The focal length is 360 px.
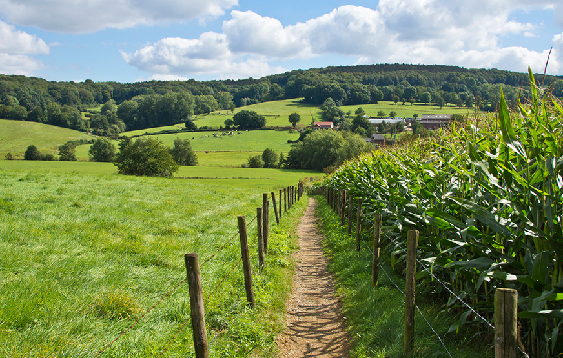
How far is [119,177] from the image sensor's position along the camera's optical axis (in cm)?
2326

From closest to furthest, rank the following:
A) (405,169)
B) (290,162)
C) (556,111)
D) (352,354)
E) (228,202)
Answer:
(556,111) < (352,354) < (405,169) < (228,202) < (290,162)

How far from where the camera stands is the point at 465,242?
10.5 ft

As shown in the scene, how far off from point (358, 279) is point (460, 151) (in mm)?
2902

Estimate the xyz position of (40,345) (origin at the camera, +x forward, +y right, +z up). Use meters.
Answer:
(3.41, -2.27, -1.58)

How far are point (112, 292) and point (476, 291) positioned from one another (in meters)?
4.25

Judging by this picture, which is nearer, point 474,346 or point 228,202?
point 474,346

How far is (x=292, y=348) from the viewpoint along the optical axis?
4.55 m

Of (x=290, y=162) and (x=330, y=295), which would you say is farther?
(x=290, y=162)

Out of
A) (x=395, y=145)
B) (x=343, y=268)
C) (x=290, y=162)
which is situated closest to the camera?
(x=343, y=268)

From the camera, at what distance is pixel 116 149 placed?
233 feet

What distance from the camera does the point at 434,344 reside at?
3.70 m

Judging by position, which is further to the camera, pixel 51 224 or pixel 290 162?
pixel 290 162

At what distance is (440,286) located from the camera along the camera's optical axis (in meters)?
4.66

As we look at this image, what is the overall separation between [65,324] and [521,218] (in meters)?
4.50

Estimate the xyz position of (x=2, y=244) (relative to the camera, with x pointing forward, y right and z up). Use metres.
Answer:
(6.33, -4.86, -1.15)

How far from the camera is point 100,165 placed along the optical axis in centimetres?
5434

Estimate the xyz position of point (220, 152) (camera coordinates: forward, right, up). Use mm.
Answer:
(76528, -13003, 5634)

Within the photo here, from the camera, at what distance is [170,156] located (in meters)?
43.3

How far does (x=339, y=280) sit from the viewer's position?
22.8 feet

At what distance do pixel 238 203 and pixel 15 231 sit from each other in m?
10.8

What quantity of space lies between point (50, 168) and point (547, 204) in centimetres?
5343

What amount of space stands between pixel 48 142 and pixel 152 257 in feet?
276
